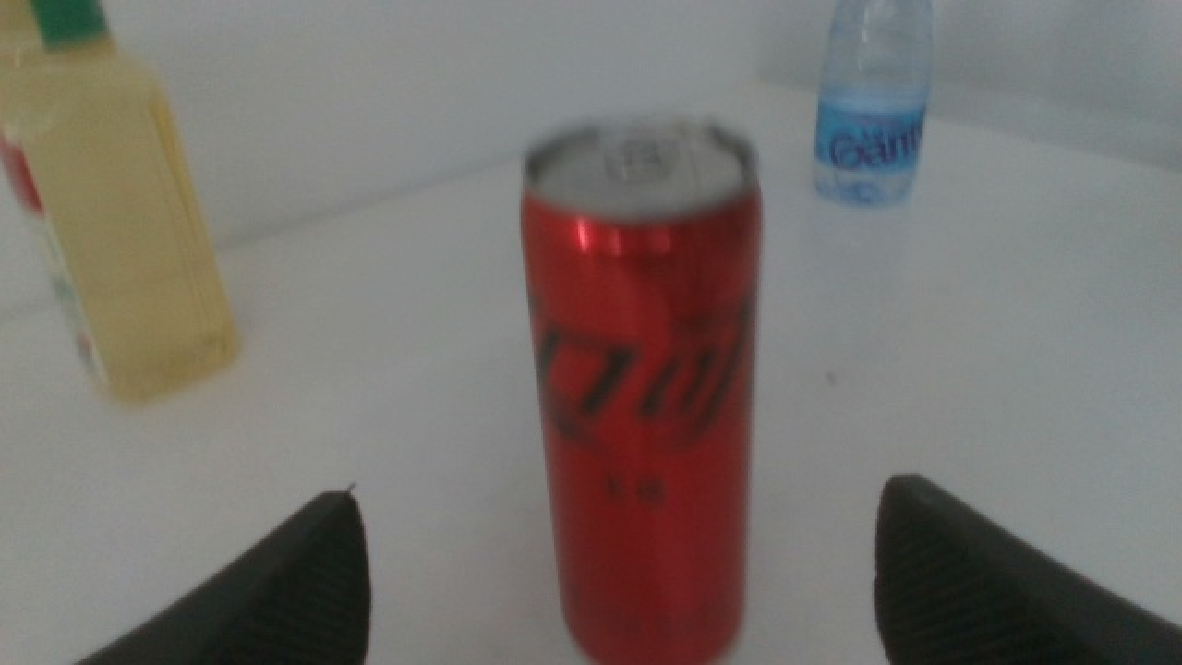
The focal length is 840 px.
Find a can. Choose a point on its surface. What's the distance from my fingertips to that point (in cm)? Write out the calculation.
Where the fingertips would meet: at (618, 550), depth ≈ 11.9 cm
Can: at (641, 388), depth ≈ 18.7 cm
Forward = object depth − fingertip depth = 18.7 − 11.9 = 6.8 cm
Right of the fingertips ≈ 0.8 cm
Down from the fingertips ≈ -1.9 cm
Total distance = √(forward² + right² + down²) = √(6.8² + 0.8² + (-1.9)²) = 7.1 cm
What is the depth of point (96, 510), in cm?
31.9
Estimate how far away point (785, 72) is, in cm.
81.2
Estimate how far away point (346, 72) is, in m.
0.538
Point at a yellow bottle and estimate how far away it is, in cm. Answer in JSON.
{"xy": [120, 222], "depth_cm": 33.3}
